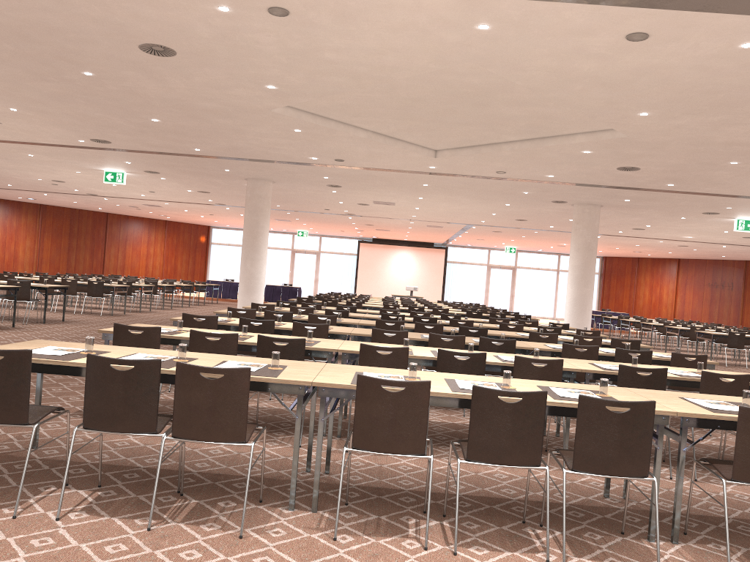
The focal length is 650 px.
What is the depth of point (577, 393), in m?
4.413
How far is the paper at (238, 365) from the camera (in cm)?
447.6
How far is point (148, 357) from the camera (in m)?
4.484
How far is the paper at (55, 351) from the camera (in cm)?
450.4
